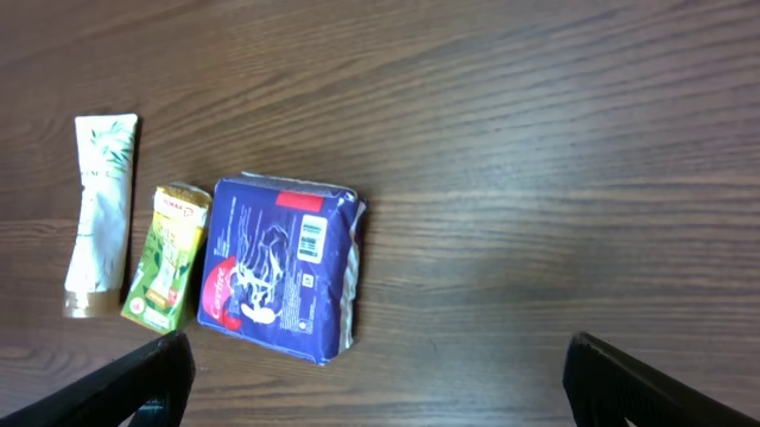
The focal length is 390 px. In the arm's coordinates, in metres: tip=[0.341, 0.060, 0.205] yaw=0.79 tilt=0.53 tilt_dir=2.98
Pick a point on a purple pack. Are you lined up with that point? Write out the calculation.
Purple pack: pixel (280, 268)
Spot straight below the gripper: (465, 255)
Gap right in the picture ≈ -0.129 m
Gap up in the picture ≈ -0.009 m
Picture right, in the arm's axes = (cos(yaw), sin(yaw)) = (cos(0.79), sin(0.79)) = (0.704, 0.710)
Picture up, in the arm's axes = (-sin(yaw), cos(yaw)) = (-0.710, 0.704)
Move = gap right · picture right + gap up · picture up = -0.129 · (0.704, 0.710) + (-0.009) · (-0.710, 0.704) = (-0.084, -0.098) m
Goal = tip + move = (0.341, 0.060) + (-0.084, -0.098) = (0.257, -0.038) m
Distance to move = √((-0.084)² + (-0.098)²) = 0.129 m
Lined up (within 0.02 m)? 0.129 ≥ 0.02, so no
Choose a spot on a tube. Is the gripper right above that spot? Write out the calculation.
Tube: pixel (103, 131)
Spot straight below the gripper: (465, 255)
Gap right in the picture ≈ -0.381 m
Gap up in the picture ≈ 0.117 m
Picture right, in the arm's axes = (cos(yaw), sin(yaw)) = (cos(0.79), sin(0.79)) = (0.704, 0.710)
Picture up, in the arm's axes = (-sin(yaw), cos(yaw)) = (-0.710, 0.704)
Move = gap right · picture right + gap up · picture up = -0.381 · (0.704, 0.710) + 0.117 · (-0.710, 0.704) = (-0.351, -0.188) m
Goal = tip + move = (0.341, 0.060) + (-0.351, -0.188) = (-0.010, -0.128) m
Distance to move = √((-0.351)² + (-0.188)²) = 0.398 m
Lined up (within 0.02 m)? 0.398 ≥ 0.02, so no
